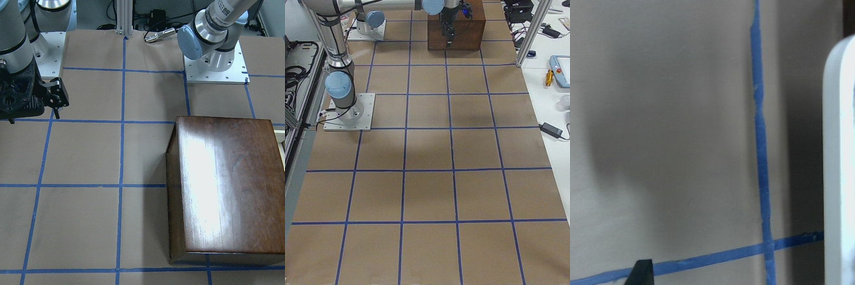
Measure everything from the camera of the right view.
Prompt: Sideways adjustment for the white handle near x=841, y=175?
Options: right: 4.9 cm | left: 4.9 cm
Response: right: 4.9 cm

